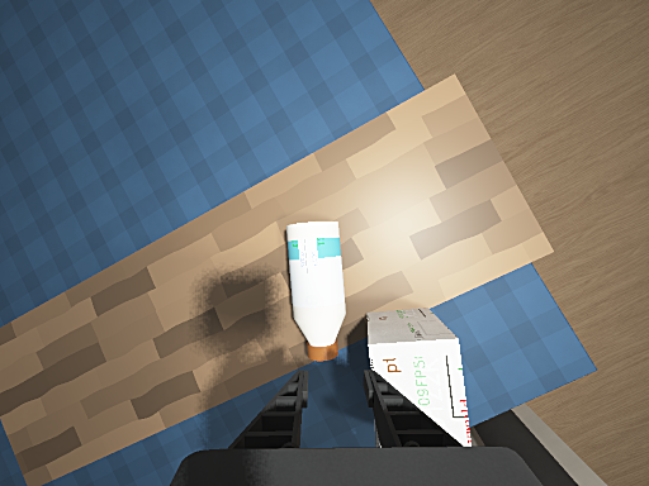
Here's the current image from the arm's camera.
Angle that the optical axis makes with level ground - 82 deg
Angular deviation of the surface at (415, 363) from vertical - 90 deg
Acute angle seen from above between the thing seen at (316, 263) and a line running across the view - 85 deg
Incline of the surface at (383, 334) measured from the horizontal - 90 deg
